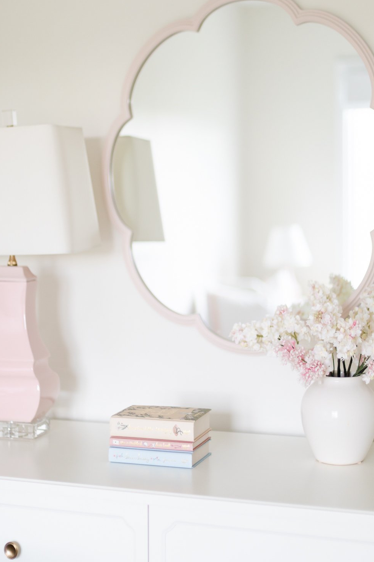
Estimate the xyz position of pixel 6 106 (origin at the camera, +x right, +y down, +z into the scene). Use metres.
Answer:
(-0.53, -0.51, 1.91)

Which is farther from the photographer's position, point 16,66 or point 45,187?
point 16,66

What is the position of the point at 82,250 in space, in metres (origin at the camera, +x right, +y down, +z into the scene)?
(-0.26, -0.07, 1.59)

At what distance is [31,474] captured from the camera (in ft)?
4.58

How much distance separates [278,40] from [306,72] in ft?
0.36

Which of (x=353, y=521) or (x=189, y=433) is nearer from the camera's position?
(x=353, y=521)

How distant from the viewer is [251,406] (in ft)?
5.64

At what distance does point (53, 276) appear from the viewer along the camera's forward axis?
189cm

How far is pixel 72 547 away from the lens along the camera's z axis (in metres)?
1.37

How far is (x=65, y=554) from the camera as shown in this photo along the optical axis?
4.50 ft

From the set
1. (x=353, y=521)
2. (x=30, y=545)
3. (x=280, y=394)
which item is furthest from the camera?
(x=280, y=394)

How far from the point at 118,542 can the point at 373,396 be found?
0.63 m

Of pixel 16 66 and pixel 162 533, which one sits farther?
pixel 16 66

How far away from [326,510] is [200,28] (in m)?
1.22

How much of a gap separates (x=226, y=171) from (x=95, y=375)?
2.24ft

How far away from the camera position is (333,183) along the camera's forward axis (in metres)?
1.61

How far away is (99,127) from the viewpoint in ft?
5.94

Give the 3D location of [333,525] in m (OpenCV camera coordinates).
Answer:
(0.27, 0.45, 1.19)

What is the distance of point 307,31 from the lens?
162cm

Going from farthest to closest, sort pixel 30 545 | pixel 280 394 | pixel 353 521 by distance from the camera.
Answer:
pixel 280 394 > pixel 30 545 > pixel 353 521

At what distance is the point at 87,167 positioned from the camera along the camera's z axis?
5.47 ft

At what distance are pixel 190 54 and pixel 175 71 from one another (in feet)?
0.19

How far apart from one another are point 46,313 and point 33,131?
60 centimetres
